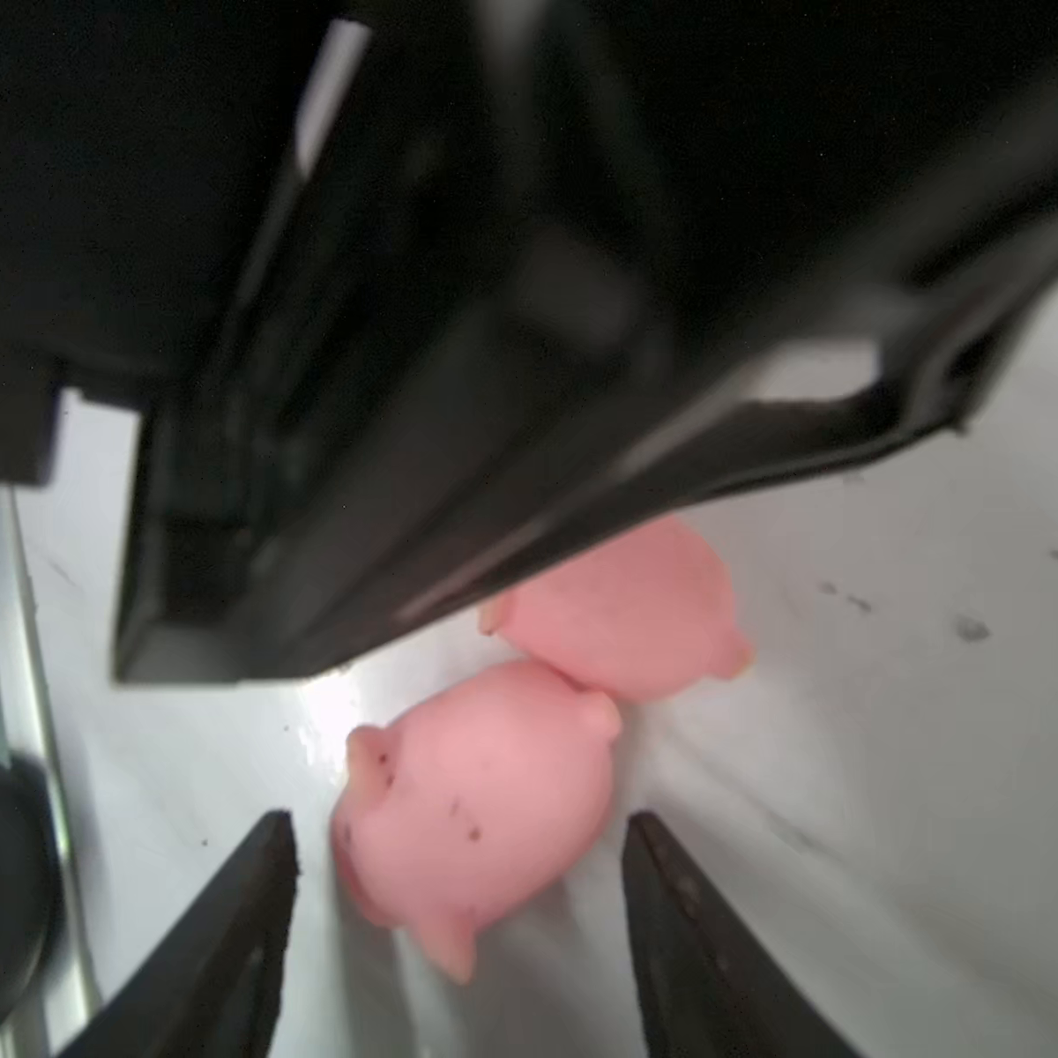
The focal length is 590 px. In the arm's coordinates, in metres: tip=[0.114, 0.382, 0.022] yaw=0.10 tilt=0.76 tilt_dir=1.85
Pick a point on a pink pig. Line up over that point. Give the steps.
Pink pig: pixel (473, 806)
Where the gripper would land: (460, 844)
Error right in the picture ≈ 0.004 m
Error up in the picture ≈ 0.008 m
Picture right, in the arm's axes = (cos(yaw), sin(yaw)) = (cos(0.10), sin(0.10)) = (0.995, 0.100)
Picture up, in the arm's axes = (-sin(yaw), cos(yaw)) = (-0.100, 0.995)
Move = error right × picture right + error up × picture up = 0.004 × (0.995, 0.100) + 0.008 × (-0.100, 0.995) = (0.003, 0.008) m
Target = tip + move = (0.114, 0.382) + (0.003, 0.008) = (0.117, 0.390) m
Length of the move = √(0.003² + 0.008²) = 0.009 m
Lined up before moving (within 0.02 m)? 0.009 < 0.02, so yes
